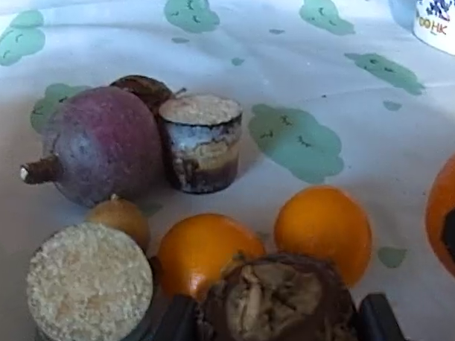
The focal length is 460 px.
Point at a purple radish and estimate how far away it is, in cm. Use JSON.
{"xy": [103, 150], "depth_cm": 15.8}
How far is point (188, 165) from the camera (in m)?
0.18
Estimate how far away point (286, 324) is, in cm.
10.1
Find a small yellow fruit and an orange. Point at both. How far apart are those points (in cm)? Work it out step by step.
Small yellow fruit: pixel (115, 214), depth ≈ 15.5 cm
Orange: pixel (322, 220), depth ≈ 15.4 cm
Gap in the image plane ≈ 7.3 cm
Depth gap = 15.5 − 15.4 = 0.1 cm
Distance = √(gap in the image plane² + depth gap²) = √(7.3² + 0.1²) = 7.3 cm
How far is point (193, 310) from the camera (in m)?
0.11
